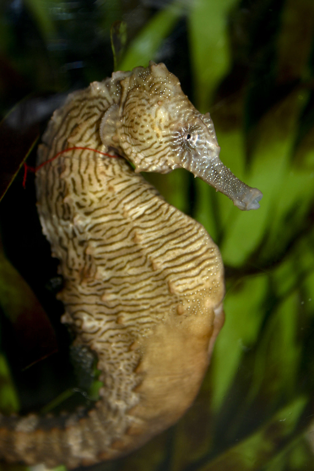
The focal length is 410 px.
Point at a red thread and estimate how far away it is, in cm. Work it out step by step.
Pixel: (50, 160)
Edge pixels: (24, 171), (117, 155)
Apparent span = sqrt((117 - 24)**2 + (171 - 155)**2) = 94 px
Physical span ~ 2.0 cm
Distance = focal length * physical span / apparent span = 410 * 2.0 / 94 = 8.7 cm
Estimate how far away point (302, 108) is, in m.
0.094
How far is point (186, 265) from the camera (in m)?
0.084
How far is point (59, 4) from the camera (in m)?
0.083
